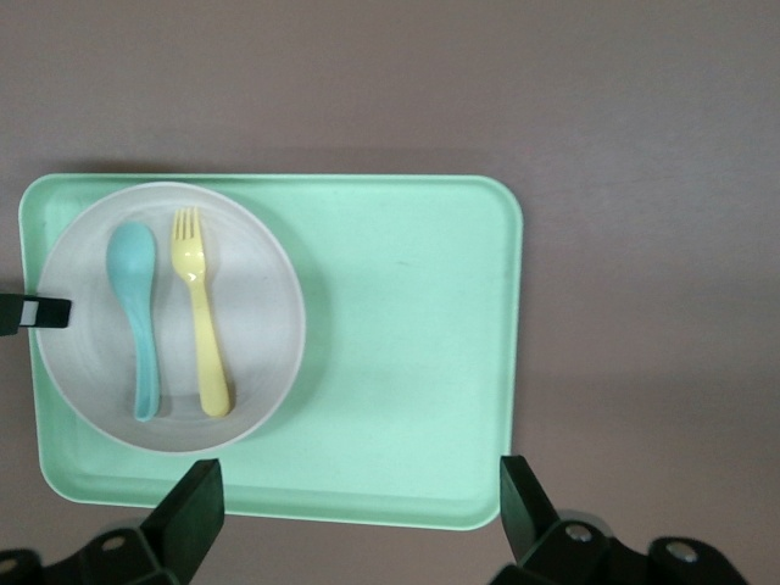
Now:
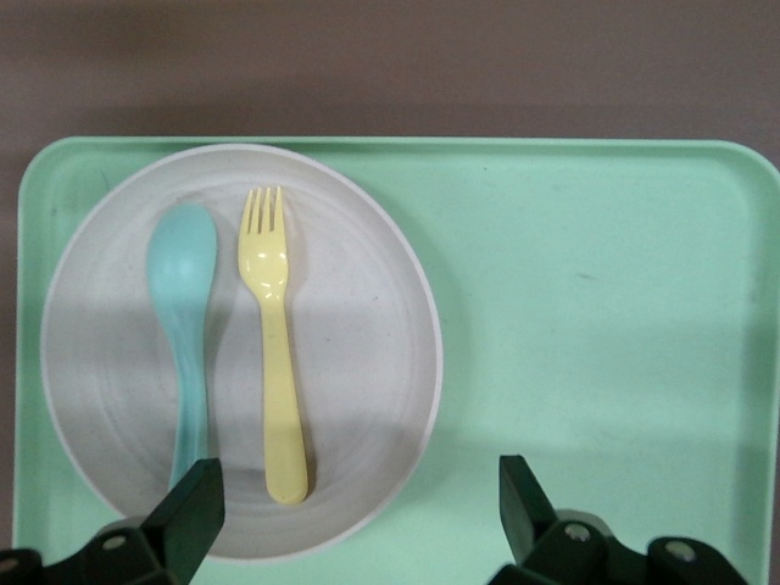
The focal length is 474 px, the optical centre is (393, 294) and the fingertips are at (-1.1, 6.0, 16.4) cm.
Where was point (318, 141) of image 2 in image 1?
[220, 176]
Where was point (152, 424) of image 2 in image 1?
[118, 372]
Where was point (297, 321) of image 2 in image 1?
[215, 296]
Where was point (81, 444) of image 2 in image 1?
[72, 392]
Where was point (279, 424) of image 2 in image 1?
[208, 367]
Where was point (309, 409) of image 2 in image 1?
[227, 353]
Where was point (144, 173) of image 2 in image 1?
[100, 202]
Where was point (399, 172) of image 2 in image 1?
[278, 196]
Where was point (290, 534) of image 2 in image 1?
[219, 435]
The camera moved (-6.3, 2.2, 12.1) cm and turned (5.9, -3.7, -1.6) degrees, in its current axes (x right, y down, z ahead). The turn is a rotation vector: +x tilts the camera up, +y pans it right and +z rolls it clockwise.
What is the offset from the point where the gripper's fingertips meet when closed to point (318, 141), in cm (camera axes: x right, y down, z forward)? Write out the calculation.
Match in image 1: (220, 176)
Lens distortion: small
Corrected for the turn = (220, 176) rotated by (-5.9, 3.7, 1.6) degrees = (260, 224)
Shift in y = 224 - 141 = 83 px
Pixels from centre = 224 - 294 = -70 px
Depth = (focal length * move down - pixels from centre * move ahead) / shift = (474 * 2.2 - (-70) * 12.1) / 83 = (1042.8 - (-847)) / 83 = 1889.8 / 83 = 22.8 cm
Right of the camera = (x - centre x) * depth / focal length = (318 - 393) * 22.8 / 474 = -3.6 cm
Down from the camera = (y - centre y) * depth / focal length = (141 - 294) * 22.8 / 474 = -7.4 cm
From the fingertips = (right, down, depth) - fingertips = (-3.6, -7.4, 22.8) - (-1.1, 6.0, 16.4) = (-2.5, -13.4, 6.4) cm
Is that point where the fingertips would close? no
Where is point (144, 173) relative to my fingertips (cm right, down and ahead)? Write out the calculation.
Match in image 1: (100, 202)
Lens distortion: small
Corrected for the turn = (100, 202) rotated by (-5.9, 3.7, 1.6) degrees = (147, 247)
Shift in y = 247 - 173 = 74 px
Pixels from centre = 247 - 294 = -47 px
Depth = (focal length * move down - pixels from centre * move ahead) / shift = (474 * 2.2 - (-47) * 12.1) / 74 = (1042.8 - (-568.7)) / 74 = 1611.5 / 74 = 21.8 cm
Right of the camera: about -11.6 cm
Down from the camera: about -5.6 cm
From the fingertips = (right, down, depth) - fingertips = (-11.6, -5.6, 21.8) - (-1.1, 6.0, 16.4) = (-10.5, -11.6, 5.4) cm
Is that point where the fingertips would close? no
